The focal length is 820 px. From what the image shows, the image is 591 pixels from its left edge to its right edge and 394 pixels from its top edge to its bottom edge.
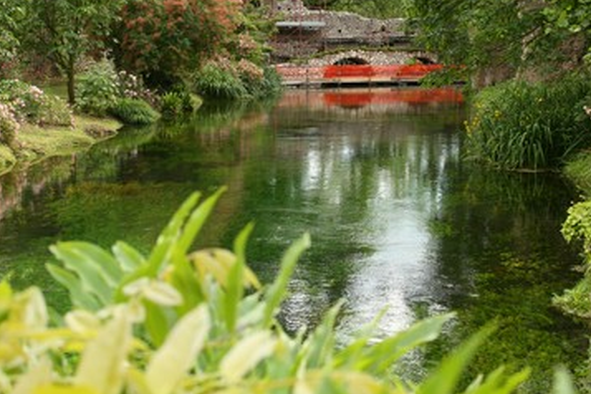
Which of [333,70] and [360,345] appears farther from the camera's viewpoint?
[333,70]

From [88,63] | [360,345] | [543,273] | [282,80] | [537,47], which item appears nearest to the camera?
[360,345]

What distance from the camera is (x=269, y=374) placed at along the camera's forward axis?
36.2 inches

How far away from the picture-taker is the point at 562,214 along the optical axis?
31.6 feet

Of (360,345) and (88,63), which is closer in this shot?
(360,345)

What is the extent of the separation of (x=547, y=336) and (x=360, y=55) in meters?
35.5

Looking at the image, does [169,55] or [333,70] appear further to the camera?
[333,70]

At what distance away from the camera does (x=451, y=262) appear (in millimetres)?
7806

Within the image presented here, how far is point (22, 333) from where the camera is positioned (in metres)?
0.74

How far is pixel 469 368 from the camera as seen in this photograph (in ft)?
17.7

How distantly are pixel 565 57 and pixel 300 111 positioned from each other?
12130 millimetres

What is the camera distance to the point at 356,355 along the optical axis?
3.14 feet

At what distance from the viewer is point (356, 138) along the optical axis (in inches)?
692

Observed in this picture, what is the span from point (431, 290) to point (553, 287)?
1.02 meters

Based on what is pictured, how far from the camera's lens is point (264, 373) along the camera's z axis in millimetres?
997

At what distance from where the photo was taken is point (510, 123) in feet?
42.7

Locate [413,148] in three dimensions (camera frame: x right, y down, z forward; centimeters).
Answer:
(228, -95, 1598)

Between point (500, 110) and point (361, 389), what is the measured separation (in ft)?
42.6

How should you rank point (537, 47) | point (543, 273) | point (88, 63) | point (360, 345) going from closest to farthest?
1. point (360, 345)
2. point (543, 273)
3. point (537, 47)
4. point (88, 63)

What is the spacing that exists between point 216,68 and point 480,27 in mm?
17860

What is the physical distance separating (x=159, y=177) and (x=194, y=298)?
1138cm

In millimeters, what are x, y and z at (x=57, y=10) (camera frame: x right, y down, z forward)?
(-5495, -4290, 18605)

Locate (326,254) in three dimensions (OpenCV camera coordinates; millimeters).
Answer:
(305, 552, 8058)
